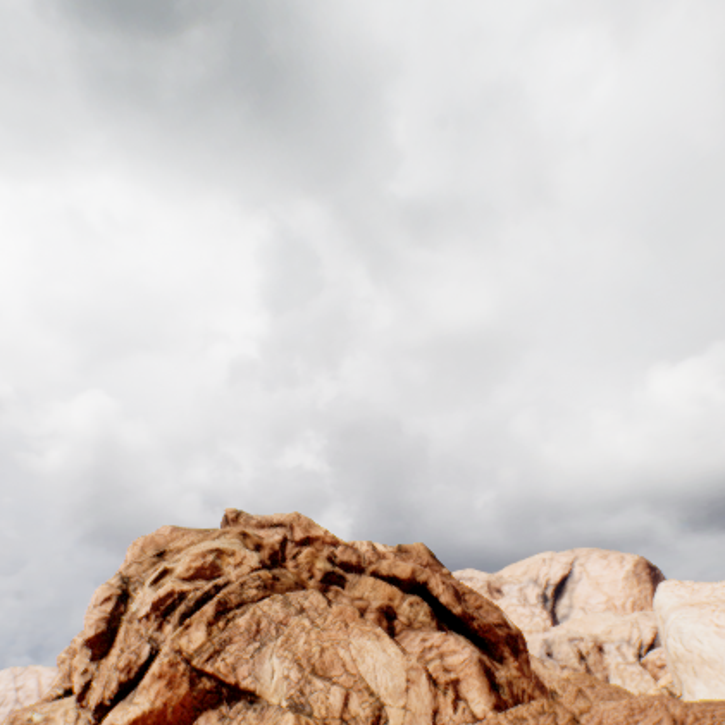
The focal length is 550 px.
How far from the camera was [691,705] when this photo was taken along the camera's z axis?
2251cm

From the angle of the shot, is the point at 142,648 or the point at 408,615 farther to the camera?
the point at 408,615

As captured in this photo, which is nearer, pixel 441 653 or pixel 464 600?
pixel 441 653

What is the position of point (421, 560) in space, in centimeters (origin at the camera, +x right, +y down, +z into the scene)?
(512, 1840, 4728)

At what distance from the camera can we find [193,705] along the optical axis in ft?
85.3

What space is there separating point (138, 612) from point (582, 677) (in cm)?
2556

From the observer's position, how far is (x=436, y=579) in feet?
130

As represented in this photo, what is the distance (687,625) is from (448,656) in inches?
557

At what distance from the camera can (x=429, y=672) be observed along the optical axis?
30.1 metres

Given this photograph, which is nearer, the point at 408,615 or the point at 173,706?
the point at 173,706

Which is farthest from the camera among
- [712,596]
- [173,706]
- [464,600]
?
[464,600]

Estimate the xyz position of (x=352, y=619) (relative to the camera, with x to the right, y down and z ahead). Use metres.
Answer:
(-0.64, 15.73, 31.24)

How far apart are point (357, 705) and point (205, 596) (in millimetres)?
10286

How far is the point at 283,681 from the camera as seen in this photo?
26775mm

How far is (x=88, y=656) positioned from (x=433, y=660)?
19789 millimetres

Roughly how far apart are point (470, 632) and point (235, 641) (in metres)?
18.1

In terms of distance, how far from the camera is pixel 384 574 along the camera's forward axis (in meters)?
38.2

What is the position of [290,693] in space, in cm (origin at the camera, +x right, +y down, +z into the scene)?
(-365, 1707, 2621)

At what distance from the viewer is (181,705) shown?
84.8 ft

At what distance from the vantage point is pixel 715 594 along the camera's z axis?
35.1m

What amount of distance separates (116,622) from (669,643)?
1295 inches

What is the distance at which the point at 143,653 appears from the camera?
27.7m

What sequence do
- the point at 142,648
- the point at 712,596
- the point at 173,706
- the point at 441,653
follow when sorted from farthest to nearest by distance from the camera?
the point at 712,596
the point at 441,653
the point at 142,648
the point at 173,706
